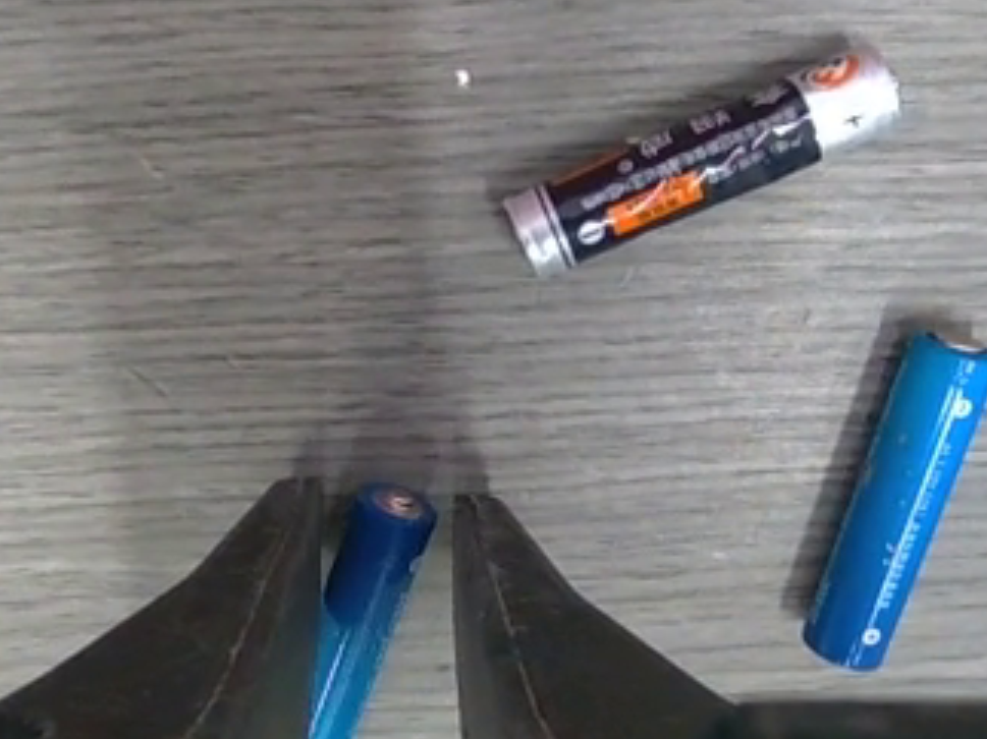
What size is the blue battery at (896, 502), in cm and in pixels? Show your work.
True span ≈ 4.2 cm
Opposite edges: (831, 661), (961, 345)
Span in pixels = √((961 - 831)² + (661 - 345)²) = 342 px
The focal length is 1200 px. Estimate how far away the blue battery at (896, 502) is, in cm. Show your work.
Depth = focal length · true span / span in pixels = 1200 · 4.2 / 342 = 14.7 cm
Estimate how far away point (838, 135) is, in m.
0.126
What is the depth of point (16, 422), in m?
0.147
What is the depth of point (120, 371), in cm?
14.5
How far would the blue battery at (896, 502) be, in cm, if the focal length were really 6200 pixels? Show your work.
Depth = focal length · true span / span in pixels = 6200 · 4.2 / 342 = 76.1 cm
